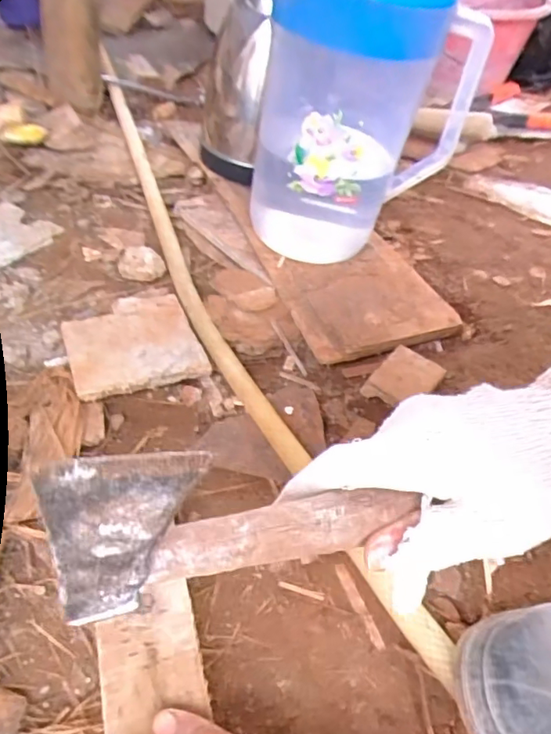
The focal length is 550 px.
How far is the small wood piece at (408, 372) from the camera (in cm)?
50.6
